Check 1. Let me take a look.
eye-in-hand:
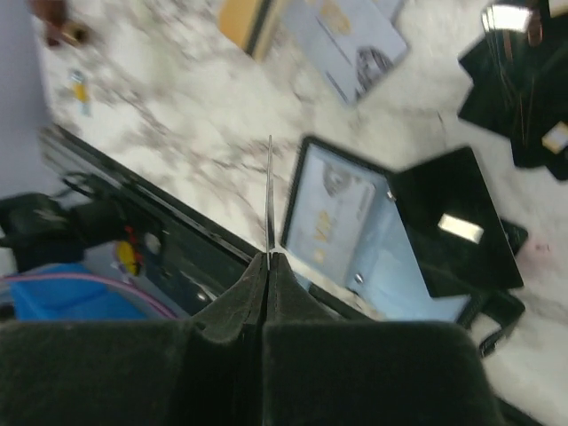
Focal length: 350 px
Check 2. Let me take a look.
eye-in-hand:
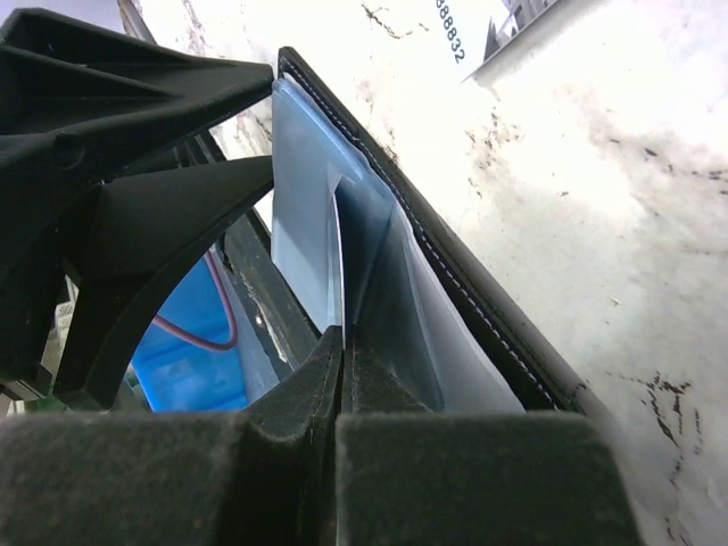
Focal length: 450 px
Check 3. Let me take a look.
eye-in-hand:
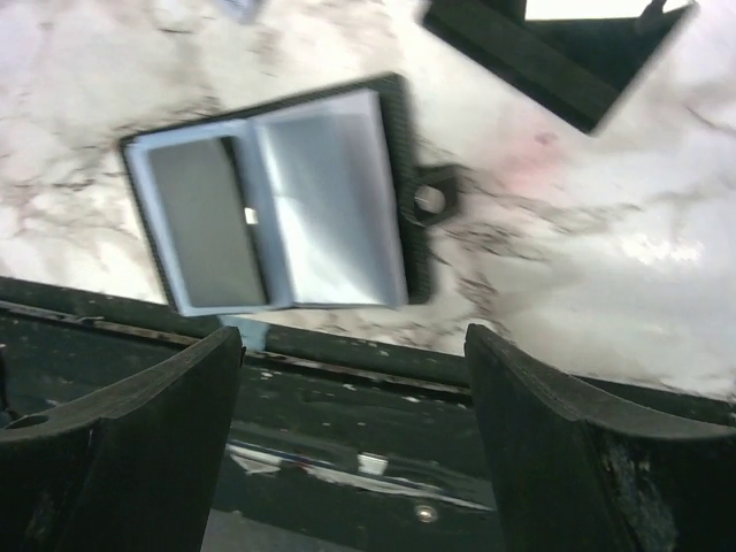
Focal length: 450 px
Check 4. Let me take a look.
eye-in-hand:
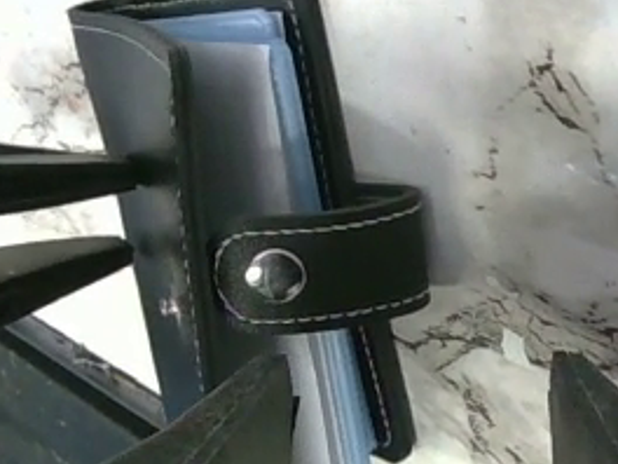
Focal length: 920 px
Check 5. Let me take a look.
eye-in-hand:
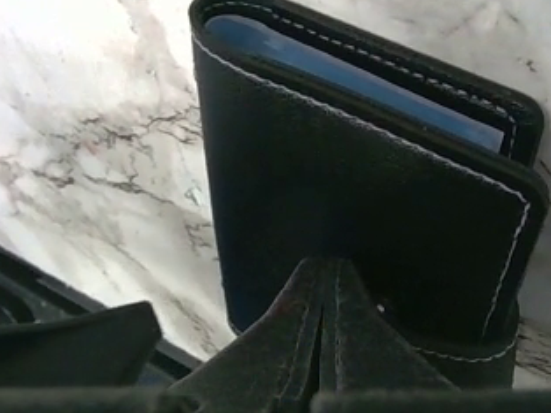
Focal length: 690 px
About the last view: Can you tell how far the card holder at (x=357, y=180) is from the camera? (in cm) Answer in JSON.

{"answer_cm": 12.6}

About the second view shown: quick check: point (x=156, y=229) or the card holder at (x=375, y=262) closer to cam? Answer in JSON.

{"answer": "card holder at (x=375, y=262)"}

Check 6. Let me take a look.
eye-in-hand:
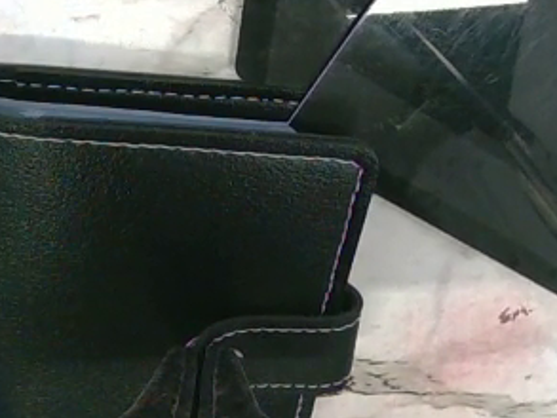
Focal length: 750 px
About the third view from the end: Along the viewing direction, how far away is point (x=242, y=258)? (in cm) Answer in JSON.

{"answer_cm": 15.7}

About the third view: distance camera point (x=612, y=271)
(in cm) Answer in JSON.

{"answer_cm": 19.5}

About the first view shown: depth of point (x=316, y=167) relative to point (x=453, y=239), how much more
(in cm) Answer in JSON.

{"answer_cm": 5.0}

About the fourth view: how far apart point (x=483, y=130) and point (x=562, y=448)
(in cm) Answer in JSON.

{"answer_cm": 5.5}

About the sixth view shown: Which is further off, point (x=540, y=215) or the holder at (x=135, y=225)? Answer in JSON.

{"answer": "point (x=540, y=215)"}

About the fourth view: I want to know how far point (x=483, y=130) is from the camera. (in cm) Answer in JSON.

{"answer_cm": 15.1}

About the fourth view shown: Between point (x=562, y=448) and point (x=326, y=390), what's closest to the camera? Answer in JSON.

{"answer": "point (x=562, y=448)"}

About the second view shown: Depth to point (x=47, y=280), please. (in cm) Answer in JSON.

{"answer_cm": 14.5}

